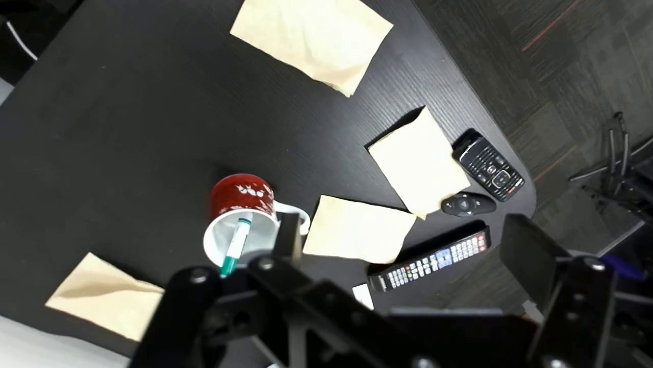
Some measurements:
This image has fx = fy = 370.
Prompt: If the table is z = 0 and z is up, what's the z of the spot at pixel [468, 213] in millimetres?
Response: 19

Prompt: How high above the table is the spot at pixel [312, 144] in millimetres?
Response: 0

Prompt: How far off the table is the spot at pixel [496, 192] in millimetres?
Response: 19

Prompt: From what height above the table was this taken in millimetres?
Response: 476

